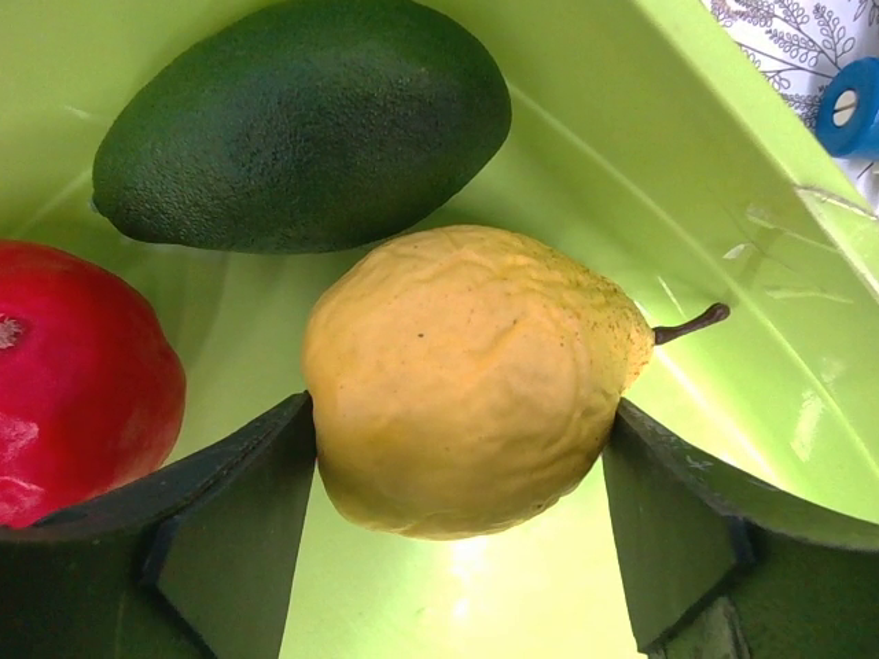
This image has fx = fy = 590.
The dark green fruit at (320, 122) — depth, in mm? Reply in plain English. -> Looking through the camera, the dark green fruit at (320, 122) is about 121 mm away.
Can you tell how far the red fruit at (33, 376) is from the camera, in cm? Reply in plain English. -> The red fruit at (33, 376) lies at roughly 11.3 cm from the camera.
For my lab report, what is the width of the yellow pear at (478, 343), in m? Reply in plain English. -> The yellow pear at (478, 343) is roughly 0.067 m across.
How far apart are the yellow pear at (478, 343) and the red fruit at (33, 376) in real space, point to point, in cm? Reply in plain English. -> distance from the yellow pear at (478, 343) to the red fruit at (33, 376) is roughly 8.6 cm
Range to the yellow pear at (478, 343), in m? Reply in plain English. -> From the lens, the yellow pear at (478, 343) is about 0.111 m away.
